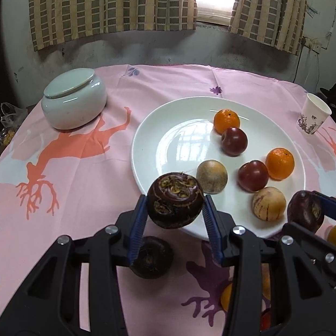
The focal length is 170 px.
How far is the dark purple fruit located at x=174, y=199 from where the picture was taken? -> Roughly 0.106 metres
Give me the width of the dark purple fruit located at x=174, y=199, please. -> Roughly 0.039 metres
